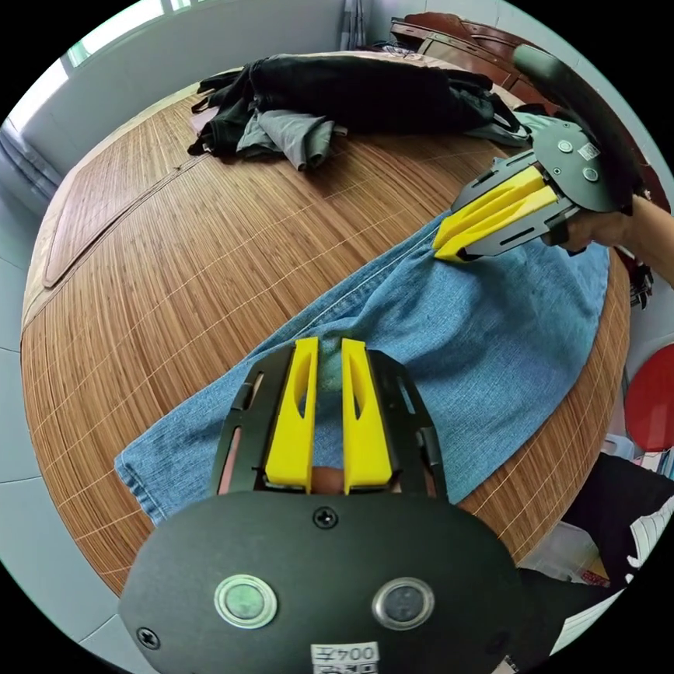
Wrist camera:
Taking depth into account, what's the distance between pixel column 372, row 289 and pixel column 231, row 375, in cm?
17.2 centimeters
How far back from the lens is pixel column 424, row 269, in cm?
23.8 centimeters
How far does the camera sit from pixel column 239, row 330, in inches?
8.9 inches
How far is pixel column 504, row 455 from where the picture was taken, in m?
0.198 meters
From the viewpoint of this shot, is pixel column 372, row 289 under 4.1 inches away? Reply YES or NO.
NO
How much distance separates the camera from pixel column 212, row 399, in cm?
19.2 centimeters
